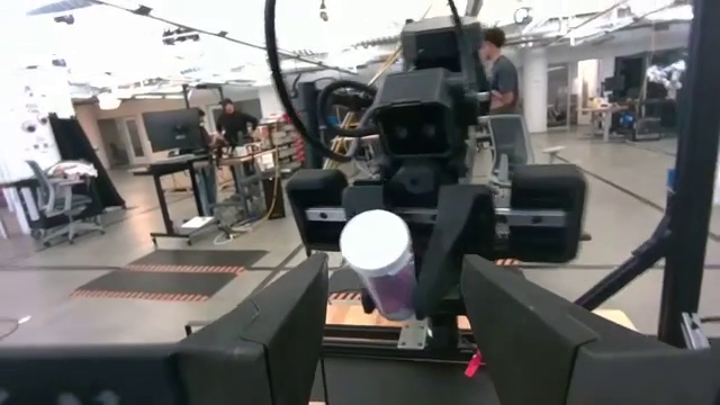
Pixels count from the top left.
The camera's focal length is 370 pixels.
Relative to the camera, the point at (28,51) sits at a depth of 3.93 metres.
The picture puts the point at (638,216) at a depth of 3.26 metres.
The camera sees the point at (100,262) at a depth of 3.71 metres.
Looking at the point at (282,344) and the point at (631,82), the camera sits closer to the point at (282,344).
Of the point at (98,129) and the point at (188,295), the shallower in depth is the point at (188,295).
